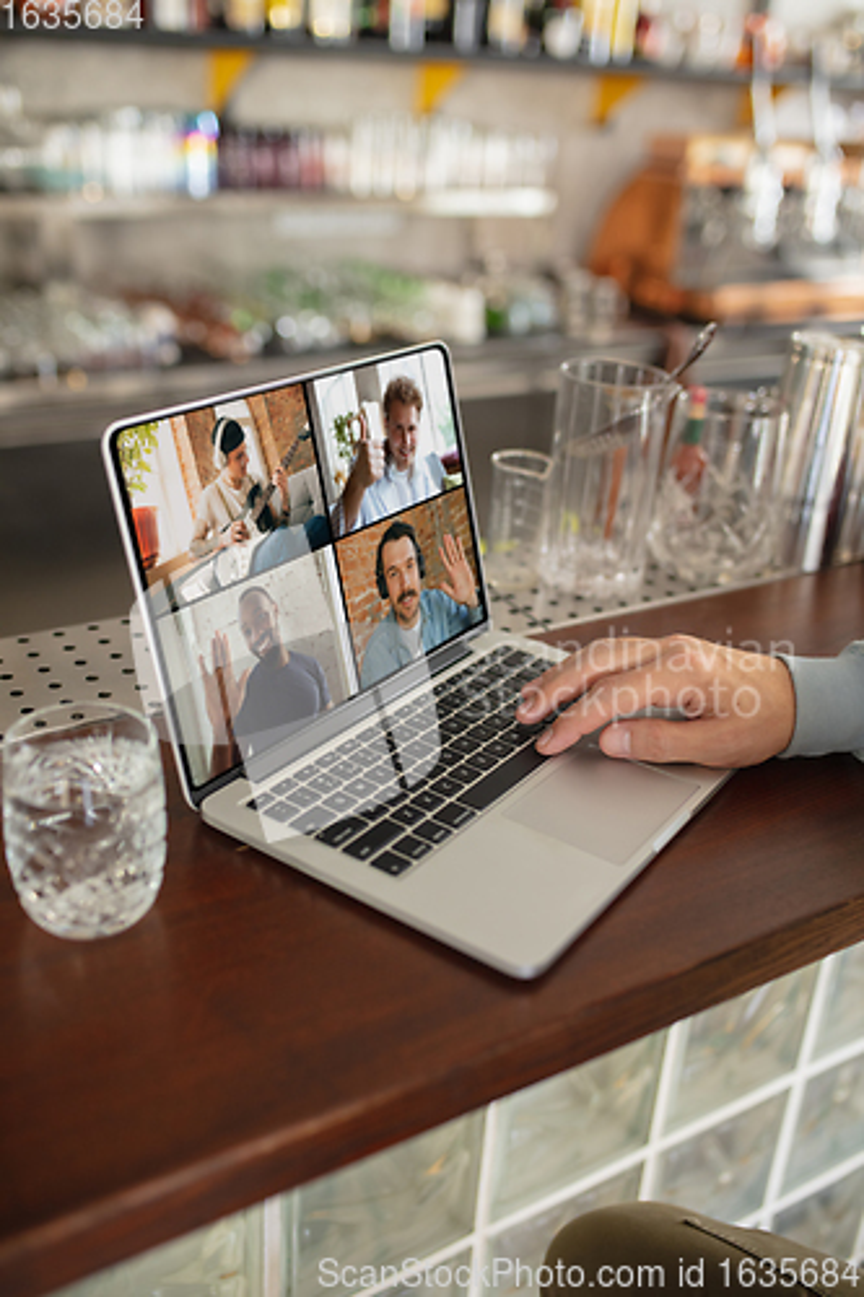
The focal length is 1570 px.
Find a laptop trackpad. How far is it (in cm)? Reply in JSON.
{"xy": [600, 805], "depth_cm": 91.4}
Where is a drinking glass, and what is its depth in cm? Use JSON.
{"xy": [605, 473], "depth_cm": 120.6}
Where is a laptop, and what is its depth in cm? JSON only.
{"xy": [369, 665], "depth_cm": 96.6}
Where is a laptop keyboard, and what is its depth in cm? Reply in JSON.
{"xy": [416, 769], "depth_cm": 92.4}
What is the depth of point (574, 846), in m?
0.874
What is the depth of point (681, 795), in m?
0.931
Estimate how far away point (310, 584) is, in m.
0.924
